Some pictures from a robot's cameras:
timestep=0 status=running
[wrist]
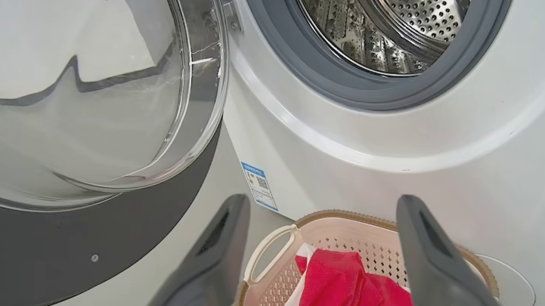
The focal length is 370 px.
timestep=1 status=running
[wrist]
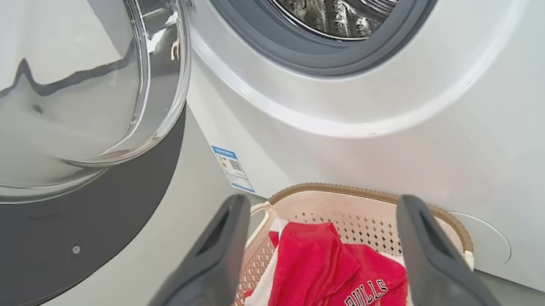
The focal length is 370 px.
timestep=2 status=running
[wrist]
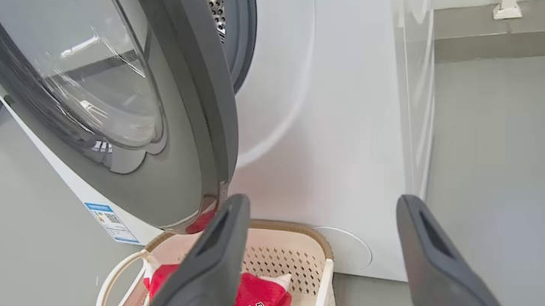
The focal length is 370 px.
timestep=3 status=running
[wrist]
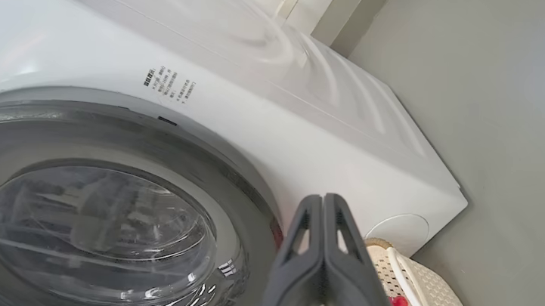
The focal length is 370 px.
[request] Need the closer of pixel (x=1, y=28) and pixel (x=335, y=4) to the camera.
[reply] pixel (x=1, y=28)
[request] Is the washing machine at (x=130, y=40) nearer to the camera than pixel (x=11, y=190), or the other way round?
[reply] the washing machine at (x=130, y=40)
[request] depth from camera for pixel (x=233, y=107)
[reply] 16.5 inches
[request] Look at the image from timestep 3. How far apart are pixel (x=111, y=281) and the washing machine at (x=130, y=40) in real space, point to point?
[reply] 16.1 inches
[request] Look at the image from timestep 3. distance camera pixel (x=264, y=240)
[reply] 19.1 inches
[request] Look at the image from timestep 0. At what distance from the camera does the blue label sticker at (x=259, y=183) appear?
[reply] 28.6 inches
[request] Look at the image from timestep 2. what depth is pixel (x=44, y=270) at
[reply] 31.5 inches
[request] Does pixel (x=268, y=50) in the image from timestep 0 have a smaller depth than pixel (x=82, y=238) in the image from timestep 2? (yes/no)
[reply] yes
